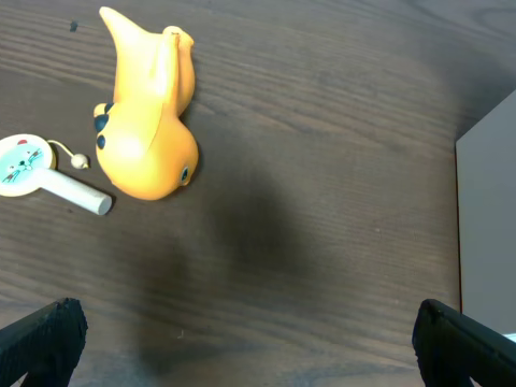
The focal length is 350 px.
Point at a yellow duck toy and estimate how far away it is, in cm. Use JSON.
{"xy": [147, 152], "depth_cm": 21.4}
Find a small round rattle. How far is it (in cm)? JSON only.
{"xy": [18, 171], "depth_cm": 25.2}
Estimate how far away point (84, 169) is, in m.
0.27
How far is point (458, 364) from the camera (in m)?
0.08
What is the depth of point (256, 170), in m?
0.29
